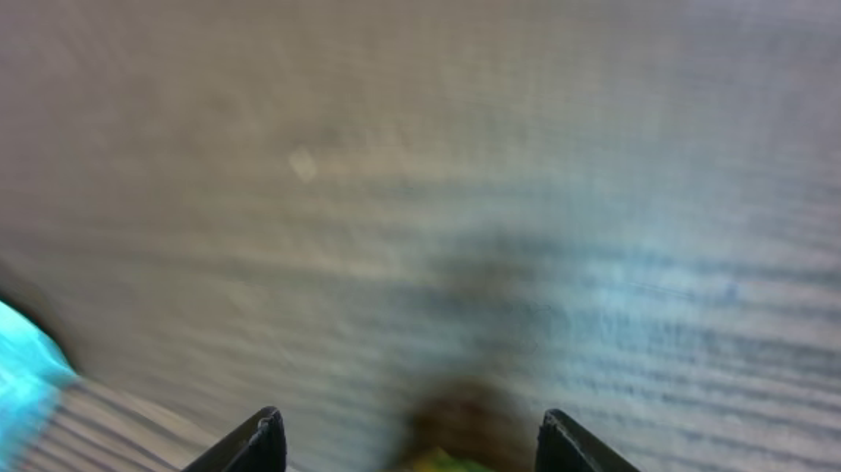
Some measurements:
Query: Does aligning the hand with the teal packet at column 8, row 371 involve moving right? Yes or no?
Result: no
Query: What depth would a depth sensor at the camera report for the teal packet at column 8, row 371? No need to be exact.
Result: ~17 centimeters
